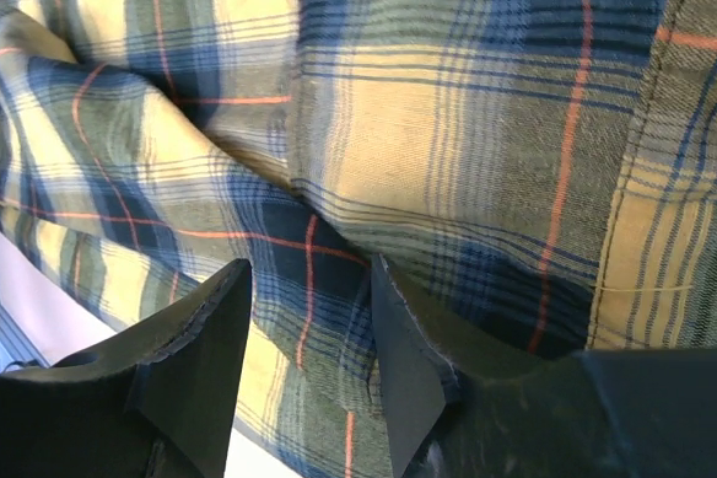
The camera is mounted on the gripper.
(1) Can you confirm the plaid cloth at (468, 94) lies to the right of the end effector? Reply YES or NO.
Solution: YES
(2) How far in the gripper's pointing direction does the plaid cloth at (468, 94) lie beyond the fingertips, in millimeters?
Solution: 15 millimeters
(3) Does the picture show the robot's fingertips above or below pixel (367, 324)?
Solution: above
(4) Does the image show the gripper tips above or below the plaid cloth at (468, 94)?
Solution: below
